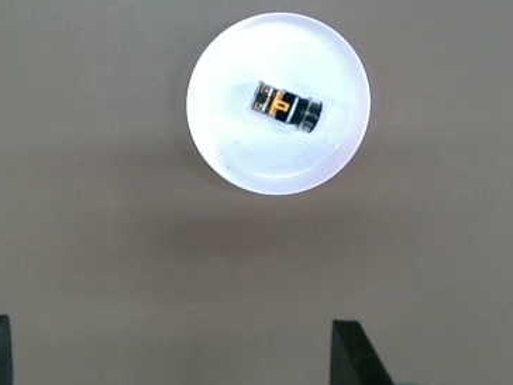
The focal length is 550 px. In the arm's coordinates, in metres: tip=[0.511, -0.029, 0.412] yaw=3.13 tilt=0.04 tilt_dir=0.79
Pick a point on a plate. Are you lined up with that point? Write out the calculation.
Plate: at (237, 148)
Going straight down, the gripper lands at: (209, 135)
Gap right in the image ≈ 0.029 m
Gap up in the image ≈ -0.015 m
Image right, in the arm's axes = (cos(yaw), sin(yaw)) = (cos(3.13), sin(3.13)) = (-1.000, 0.012)
Image up, in the arm's axes = (-sin(yaw), cos(yaw)) = (-0.012, -1.000)
Move = gap right × image right + gap up × image up = 0.029 × (-1.000, 0.012) + (-0.015) × (-0.012, -1.000) = (-0.029, 0.015) m
New position = tip + move = (0.511, -0.029) + (-0.029, 0.015) = (0.482, -0.014) m
Distance to move = √((-0.029)² + 0.015²) = 0.033 m
Lined up (within 0.02 m)? 0.033 ≥ 0.02, so no
